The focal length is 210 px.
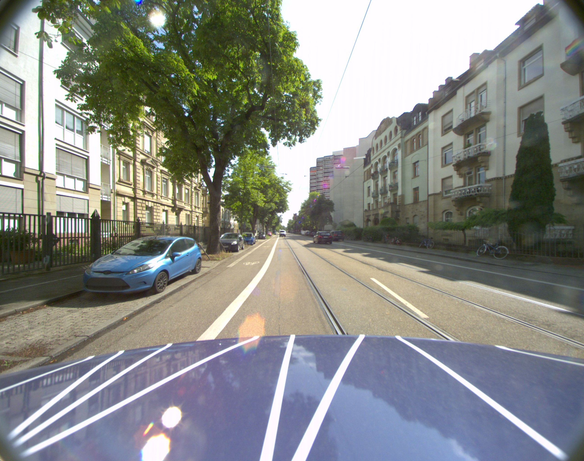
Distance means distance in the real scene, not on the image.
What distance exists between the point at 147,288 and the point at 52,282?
4167mm

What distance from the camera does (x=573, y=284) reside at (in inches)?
260

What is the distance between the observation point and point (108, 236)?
385 inches

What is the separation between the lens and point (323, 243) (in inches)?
930

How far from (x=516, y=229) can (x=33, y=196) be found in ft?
86.8

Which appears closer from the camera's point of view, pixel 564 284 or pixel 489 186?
pixel 564 284

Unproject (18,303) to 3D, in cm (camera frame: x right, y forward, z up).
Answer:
(-612, 456, -157)

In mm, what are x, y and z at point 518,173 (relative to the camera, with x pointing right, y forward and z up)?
(11828, 10774, 3112)

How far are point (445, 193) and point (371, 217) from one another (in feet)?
46.3

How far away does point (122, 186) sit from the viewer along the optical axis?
18.1 m

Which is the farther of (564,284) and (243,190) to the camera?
(243,190)

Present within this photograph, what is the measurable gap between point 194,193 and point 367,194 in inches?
1303

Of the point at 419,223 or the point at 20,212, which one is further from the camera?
the point at 419,223

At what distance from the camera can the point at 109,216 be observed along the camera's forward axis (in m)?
16.8

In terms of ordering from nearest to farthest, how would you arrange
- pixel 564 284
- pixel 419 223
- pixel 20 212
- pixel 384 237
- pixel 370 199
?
pixel 564 284 < pixel 20 212 < pixel 384 237 < pixel 419 223 < pixel 370 199

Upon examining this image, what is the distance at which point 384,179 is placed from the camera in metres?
35.4

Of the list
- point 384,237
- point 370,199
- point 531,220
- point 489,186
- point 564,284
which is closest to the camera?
point 564,284

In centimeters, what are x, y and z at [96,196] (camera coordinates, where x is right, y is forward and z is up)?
(-1491, 1554, 272)

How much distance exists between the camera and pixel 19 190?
431 inches

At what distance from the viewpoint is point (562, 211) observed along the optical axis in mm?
12913

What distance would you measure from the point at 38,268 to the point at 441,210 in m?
31.0

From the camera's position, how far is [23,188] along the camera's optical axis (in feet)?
36.4

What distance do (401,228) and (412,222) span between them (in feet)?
17.6
